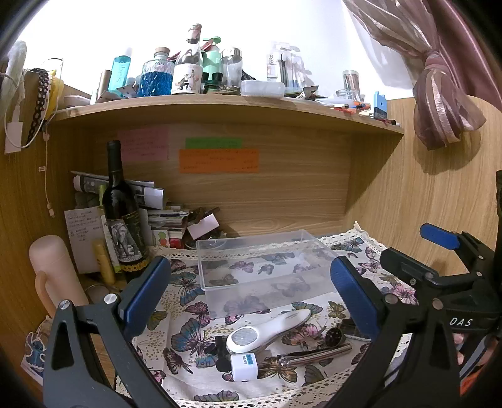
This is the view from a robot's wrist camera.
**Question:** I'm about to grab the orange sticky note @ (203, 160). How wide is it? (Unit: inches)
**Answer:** 2.4

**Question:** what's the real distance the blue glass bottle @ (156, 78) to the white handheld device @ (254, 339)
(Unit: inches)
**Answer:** 16.4

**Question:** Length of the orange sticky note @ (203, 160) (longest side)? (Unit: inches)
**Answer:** 8.1

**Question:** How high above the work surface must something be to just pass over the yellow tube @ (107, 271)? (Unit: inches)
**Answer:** 3.3

